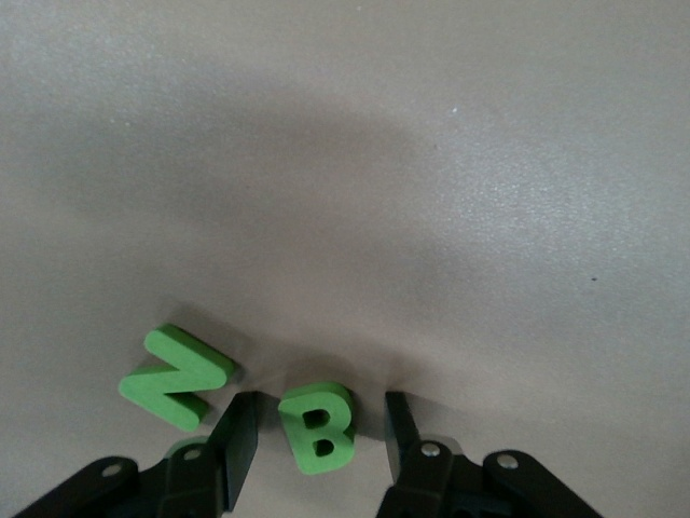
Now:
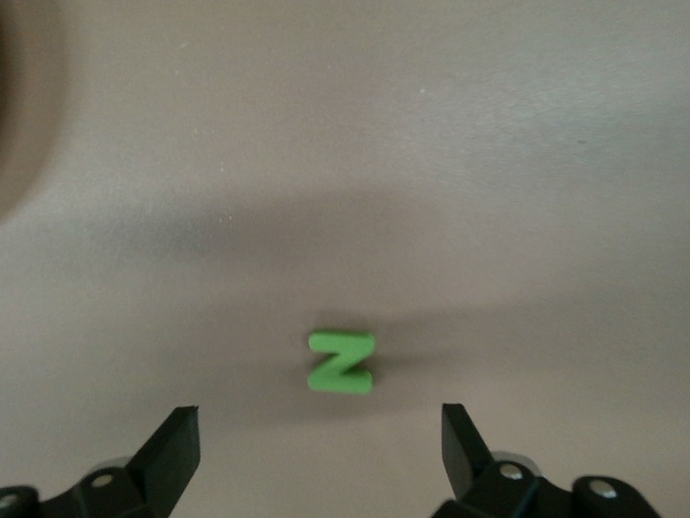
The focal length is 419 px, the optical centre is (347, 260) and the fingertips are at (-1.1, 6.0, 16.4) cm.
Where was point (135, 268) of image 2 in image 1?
out of view
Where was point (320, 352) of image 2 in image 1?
[155, 356]
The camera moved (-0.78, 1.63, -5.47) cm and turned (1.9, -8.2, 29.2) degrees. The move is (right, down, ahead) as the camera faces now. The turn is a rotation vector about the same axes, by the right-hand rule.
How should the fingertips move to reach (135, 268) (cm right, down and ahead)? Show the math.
Match in image 1: out of view, so can't triangulate
Depth by eye ≈ 20.8 cm
Right of the camera = (x - centre x) * depth / focal length = (135 - 347) * 20.8 / 419 = -10.5 cm
Down from the camera = (y - centre y) * depth / focal length = (268 - 260) * 20.8 / 419 = 0.4 cm
Offset = (right, down, depth) - fingertips = (-10.5, 0.4, 20.8) - (-1.1, 6.0, 16.4) = (-9.4, -5.6, 4.4) cm
Between the fingers? no
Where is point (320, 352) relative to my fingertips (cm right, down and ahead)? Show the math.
Match in image 1: (155, 356)
Lens distortion: small
With the camera's turn undone = (155, 356) rotated by (-1.9, 8.2, -29.2) degrees = (290, 430)
Parallax in y = 430 - 352 = 78 px
Pixels from centre = 430 - 260 = 170 px
Depth = (focal length * move down - pixels from centre * move ahead) / parallax = (419 * 1.63 - 170 * (-5.47)) / 78 = (682.97 - (-929.9)) / 78 = 1612.87 / 78 = 20.7 cm
Right of the camera = (x - centre x) * depth / focal length = (320 - 347) * 20.7 / 419 = -1.3 cm
Down from the camera = (y - centre y) * depth / focal length = (352 - 260) * 20.7 / 419 = 4.5 cm
Offset = (right, down, depth) - fingertips = (-1.3, 4.5, 20.7) - (-1.1, 6.0, 16.4) = (-0.2, -1.5, 4.3) cm
Between the fingers? no
